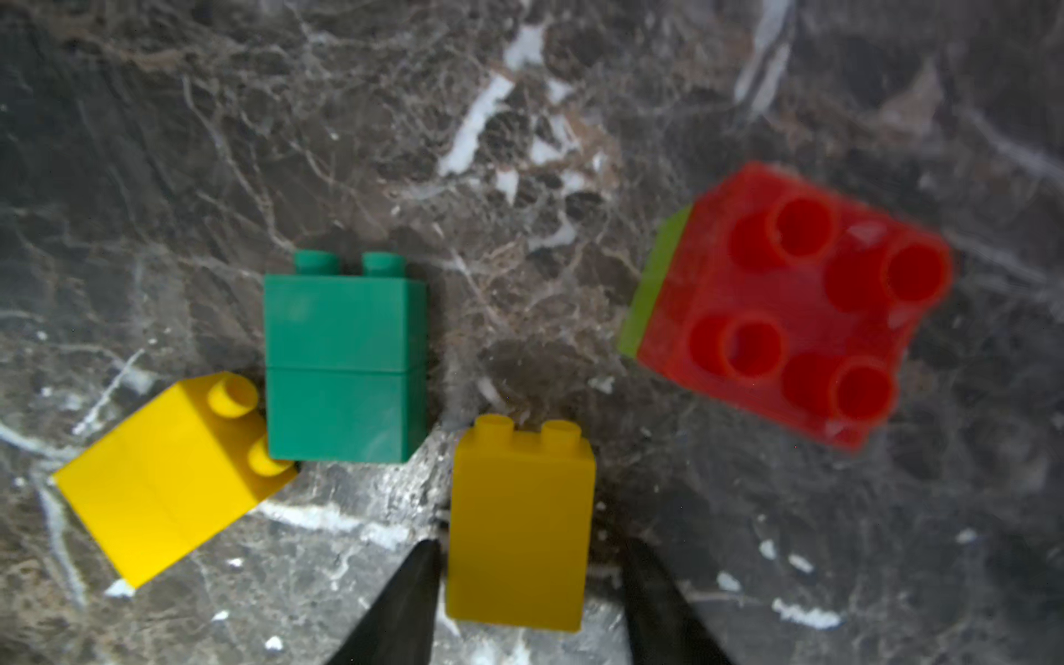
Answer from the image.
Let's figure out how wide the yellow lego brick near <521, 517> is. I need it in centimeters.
Roughly 3.1 cm.

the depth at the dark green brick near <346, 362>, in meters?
Roughly 0.081 m.

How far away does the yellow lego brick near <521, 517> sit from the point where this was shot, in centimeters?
Roughly 8.3 cm.

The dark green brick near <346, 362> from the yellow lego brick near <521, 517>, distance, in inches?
Roughly 2.0 in.

